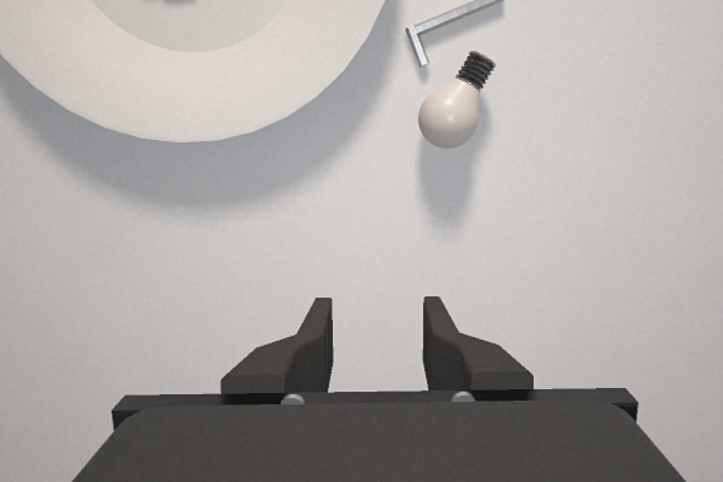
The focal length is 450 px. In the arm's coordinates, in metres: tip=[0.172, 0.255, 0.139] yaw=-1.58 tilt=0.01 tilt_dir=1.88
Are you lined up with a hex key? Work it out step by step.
Hex key: at (447, 19)
Where the gripper would land: (379, 226)
Gap right in the image ≈ 0.038 m
Gap up in the image ≈ 0.120 m
Image right, in the arm's axes = (cos(yaw), sin(yaw)) = (cos(-1.58), sin(-1.58)) = (-0.009, -1.000)
Image up, in the arm's axes = (-sin(yaw), cos(yaw)) = (1.000, -0.009)
Move = gap right × image right + gap up × image up = 0.038 × (-0.009, -1.000) + 0.120 × (1.000, -0.009) = (0.120, -0.039) m
Target = tip + move = (0.172, 0.255) + (0.120, -0.039) = (0.292, 0.216) m
Distance to move = √(0.120² + (-0.039)²) = 0.126 m
Lined up (within 0.02 m)? 0.126 ≥ 0.02, so no
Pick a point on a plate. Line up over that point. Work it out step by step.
Plate: at (196, 36)
Where the gripper would land: (379, 226)
Gap right in the image ≈ -0.103 m
Gap up in the image ≈ 0.111 m
Image right, in the arm's axes = (cos(yaw), sin(yaw)) = (cos(-1.58), sin(-1.58)) = (-0.009, -1.000)
Image up, in the arm's axes = (-sin(yaw), cos(yaw)) = (1.000, -0.009)
Move = gap right × image right + gap up × image up = -0.103 × (-0.009, -1.000) + 0.111 × (1.000, -0.009) = (0.112, 0.102) m
Target = tip + move = (0.172, 0.255) + (0.112, 0.102) = (0.284, 0.357) m
Distance to move = √(0.112² + 0.102²) = 0.151 m
Already lined up (within 0.02 m)? 0.151 ≥ 0.02, so no
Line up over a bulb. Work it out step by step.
Bulb: at (455, 104)
Where the gripper would land: (379, 226)
Gap right in the image ≈ 0.039 m
Gap up in the image ≈ 0.072 m
Image right, in the arm's axes = (cos(yaw), sin(yaw)) = (cos(-1.58), sin(-1.58)) = (-0.009, -1.000)
Image up, in the arm's axes = (-sin(yaw), cos(yaw)) = (1.000, -0.009)
Move = gap right × image right + gap up × image up = 0.039 × (-0.009, -1.000) + 0.072 × (1.000, -0.009) = (0.072, -0.040) m
Target = tip + move = (0.172, 0.255) + (0.072, -0.040) = (0.244, 0.215) m
Distance to move = √(0.072² + (-0.040)²) = 0.082 m
Already lined up (within 0.02 m)? 0.082 ≥ 0.02, so no
